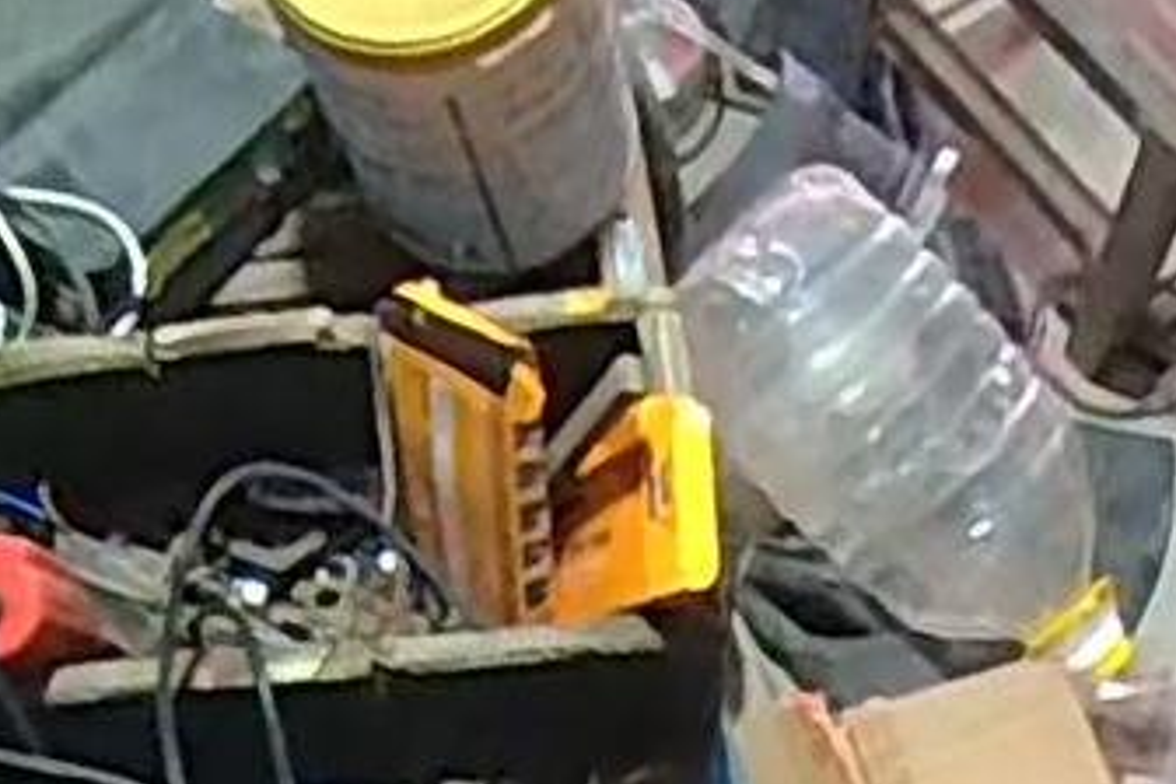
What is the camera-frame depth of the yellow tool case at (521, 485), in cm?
83.0
